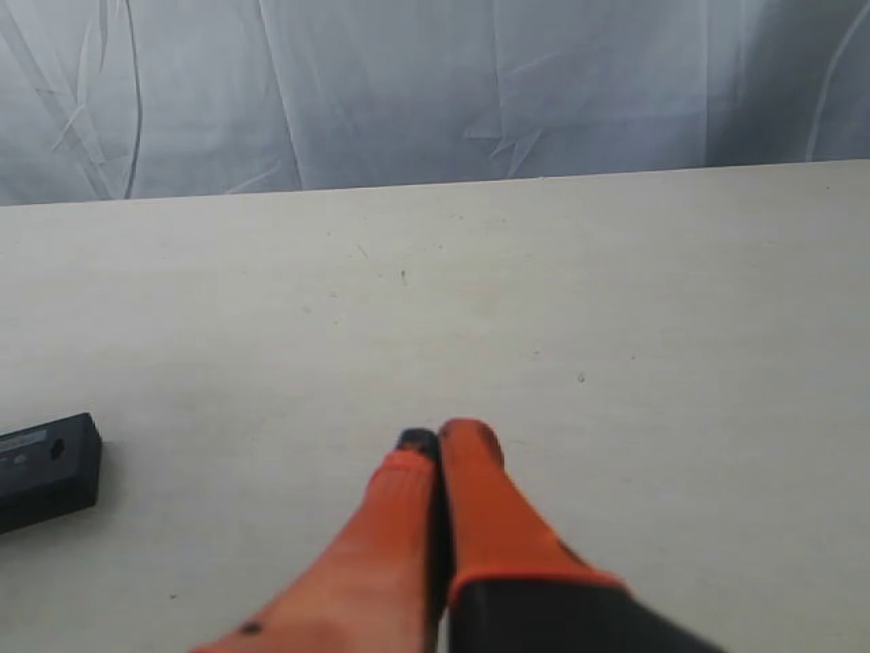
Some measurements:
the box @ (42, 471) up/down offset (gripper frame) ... down 13 cm
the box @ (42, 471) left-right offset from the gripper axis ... left 20 cm
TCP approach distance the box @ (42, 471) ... 20 cm
